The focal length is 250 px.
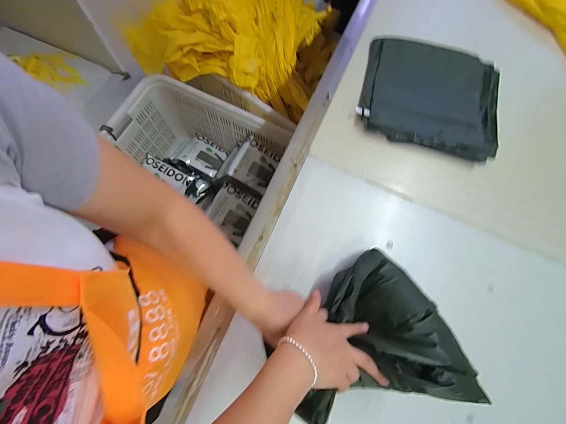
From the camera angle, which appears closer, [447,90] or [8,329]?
[8,329]

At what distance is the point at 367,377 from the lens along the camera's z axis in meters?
0.360

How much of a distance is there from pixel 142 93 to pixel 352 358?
123.3 cm

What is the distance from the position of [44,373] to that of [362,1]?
0.987 meters

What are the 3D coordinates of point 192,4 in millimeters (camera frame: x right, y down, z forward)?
(-362, -831, 1016)

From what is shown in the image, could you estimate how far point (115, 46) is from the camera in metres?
1.288

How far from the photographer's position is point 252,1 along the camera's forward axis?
106.3cm

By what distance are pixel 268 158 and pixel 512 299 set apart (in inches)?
34.91

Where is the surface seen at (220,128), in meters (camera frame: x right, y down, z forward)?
(-0.300, -0.406, 1.227)

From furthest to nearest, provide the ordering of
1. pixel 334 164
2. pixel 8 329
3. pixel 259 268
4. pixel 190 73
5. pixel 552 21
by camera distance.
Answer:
pixel 190 73 > pixel 552 21 > pixel 334 164 > pixel 259 268 > pixel 8 329

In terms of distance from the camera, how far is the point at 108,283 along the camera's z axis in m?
0.197

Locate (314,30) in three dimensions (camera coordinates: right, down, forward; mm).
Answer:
(141, -816, 1140)

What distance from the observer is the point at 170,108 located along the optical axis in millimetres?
1181

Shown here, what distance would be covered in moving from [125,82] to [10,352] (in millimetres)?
1869

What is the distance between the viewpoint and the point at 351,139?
60.1 cm

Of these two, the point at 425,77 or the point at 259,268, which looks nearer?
the point at 259,268

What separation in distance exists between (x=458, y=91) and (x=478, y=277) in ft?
1.467

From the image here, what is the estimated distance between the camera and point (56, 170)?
17.3 centimetres

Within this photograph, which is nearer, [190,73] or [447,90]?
[447,90]

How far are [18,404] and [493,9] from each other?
1.157 m

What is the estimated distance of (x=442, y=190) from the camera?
1.872ft

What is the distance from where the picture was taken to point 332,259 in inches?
20.18

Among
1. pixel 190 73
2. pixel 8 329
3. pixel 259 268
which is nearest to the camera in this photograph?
pixel 8 329
